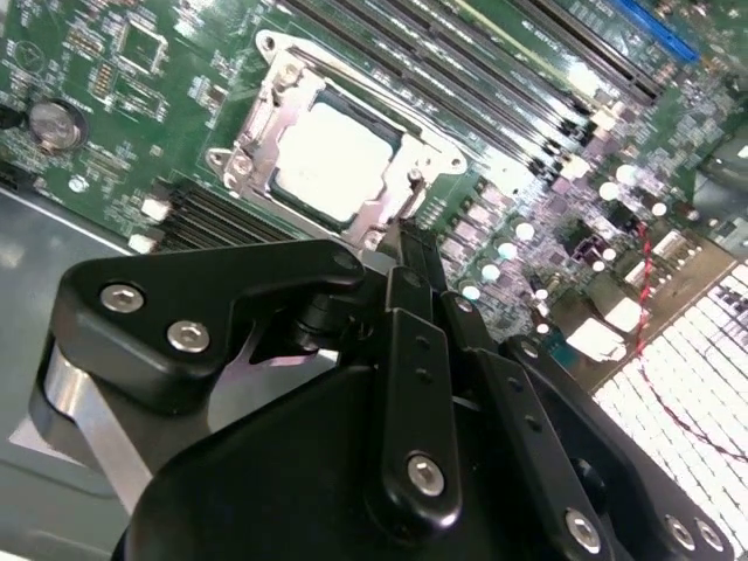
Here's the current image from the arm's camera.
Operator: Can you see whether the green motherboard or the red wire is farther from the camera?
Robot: The green motherboard.
